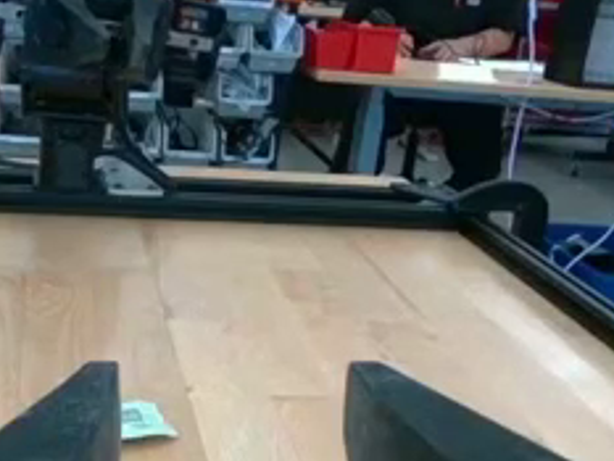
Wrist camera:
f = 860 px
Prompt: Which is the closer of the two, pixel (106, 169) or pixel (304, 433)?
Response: I'd say pixel (304, 433).

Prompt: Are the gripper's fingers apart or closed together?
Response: The gripper's two fingers are apart, with a wide gap between them.

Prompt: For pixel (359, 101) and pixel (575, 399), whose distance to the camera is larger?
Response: Pixel (359, 101) is the more distant one.

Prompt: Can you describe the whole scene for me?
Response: A light wooden tabletop edged with black rails fills the foreground, with two dark gripper fingers at the bottom and a small pale packet near the left one. Dark mechanical equipment is mounted at the far left of the table. Behind it are racks of grey bins, red bins on another desk, and a person in dark clothing whose head is out of view.

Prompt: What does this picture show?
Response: It shows a gripper's view over a wooden work table with a small pale packet on it, in a busy workshop where a person is at a desk in the background.

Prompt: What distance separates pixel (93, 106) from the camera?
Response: 70.5 centimeters from the camera.

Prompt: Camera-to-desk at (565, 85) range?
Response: It's 263.6 centimeters away.

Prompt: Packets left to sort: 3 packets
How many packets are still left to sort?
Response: There are 3 packets left to sort.

